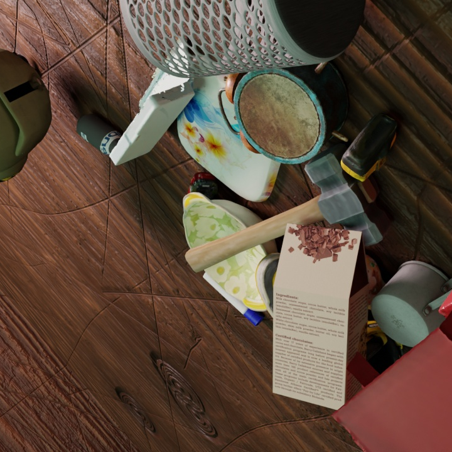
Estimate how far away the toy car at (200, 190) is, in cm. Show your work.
Edges: (213, 175), (182, 210)
Actual size across the line of sight ≈ 7.2 cm
Apparent size = √((213 - 182)² + (210 - 175)²) = 47 px
Focal length ≈ 580 px
Distance = focal length × actual size / apparent size = 580 × 7.2 / 47 = 88.9 cm
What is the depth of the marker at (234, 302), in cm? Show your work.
Edges: (202, 276), (263, 319)
Actual size across the line of sight ≈ 13.5 cm
Apparent size = √((263 - 202)² + (319 - 276)²) = 75 px
Distance = focal length × actual size / apparent size = 580 × 13.5 / 75 = 104.4 cm
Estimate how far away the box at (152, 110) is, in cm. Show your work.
Edges: (169, 71), (117, 164)
Actual size across the line of sight ≈ 14.9 cm
Apparent size = √((169 - 117)² + (164 - 71)²) = 107 px
Distance = focal length × actual size / apparent size = 580 × 14.9 / 107 = 80.8 cm
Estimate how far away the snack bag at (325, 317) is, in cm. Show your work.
Edges: (330, 227), (298, 399)
Actual size across the line of sight ≈ 21.1 cm
Apparent size = √((330 - 298)² + (399 - 227)²) = 175 px
Distance = focal length × actual size / apparent size = 580 × 21.1 / 175 = 69.9 cm
